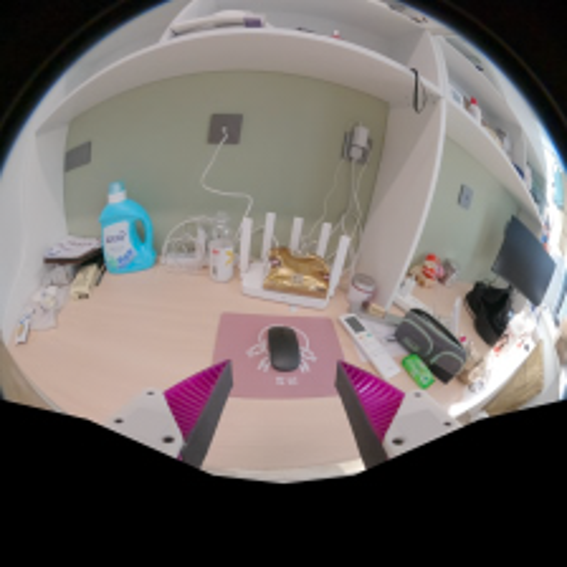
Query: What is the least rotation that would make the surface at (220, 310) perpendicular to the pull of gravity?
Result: ~0 deg
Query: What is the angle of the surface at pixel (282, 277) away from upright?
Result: ~44 deg
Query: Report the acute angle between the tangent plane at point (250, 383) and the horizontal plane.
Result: ~0 deg
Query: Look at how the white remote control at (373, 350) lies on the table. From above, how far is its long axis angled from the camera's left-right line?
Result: ~63 deg
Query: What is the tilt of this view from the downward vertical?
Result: ~56 deg
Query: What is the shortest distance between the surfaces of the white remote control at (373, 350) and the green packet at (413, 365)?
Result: ~17 millimetres
